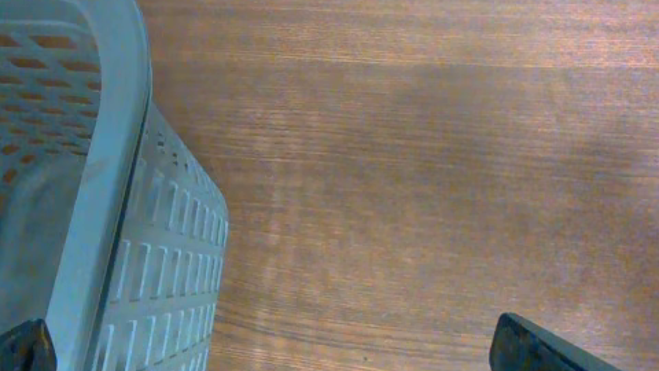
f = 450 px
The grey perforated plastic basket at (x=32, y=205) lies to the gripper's left.
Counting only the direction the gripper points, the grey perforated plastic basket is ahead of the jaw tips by 325 mm.
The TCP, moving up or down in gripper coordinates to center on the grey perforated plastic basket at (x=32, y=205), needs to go 147 mm down.
